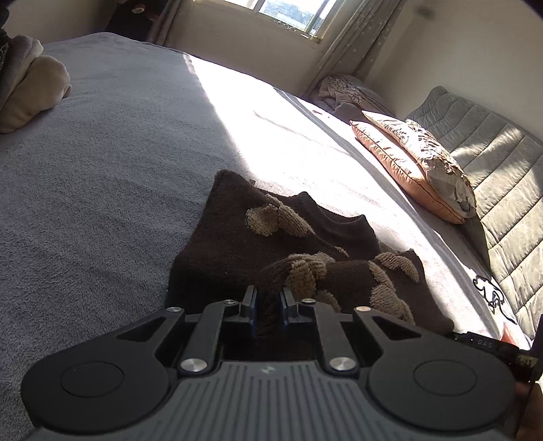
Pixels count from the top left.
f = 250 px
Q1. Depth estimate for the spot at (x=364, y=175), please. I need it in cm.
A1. Approximately 69.9cm

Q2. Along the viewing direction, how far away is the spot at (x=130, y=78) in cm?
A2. Approximately 51.2cm

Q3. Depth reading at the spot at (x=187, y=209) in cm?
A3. Approximately 26.6cm

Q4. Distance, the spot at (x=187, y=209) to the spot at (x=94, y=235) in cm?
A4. Approximately 10.8cm

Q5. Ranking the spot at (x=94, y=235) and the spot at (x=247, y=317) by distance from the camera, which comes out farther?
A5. The spot at (x=94, y=235)

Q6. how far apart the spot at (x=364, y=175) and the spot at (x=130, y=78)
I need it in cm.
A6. Approximately 72.5cm

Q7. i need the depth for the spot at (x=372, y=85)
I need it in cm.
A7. Approximately 204.8cm

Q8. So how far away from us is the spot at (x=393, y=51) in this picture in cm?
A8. Approximately 181.8cm

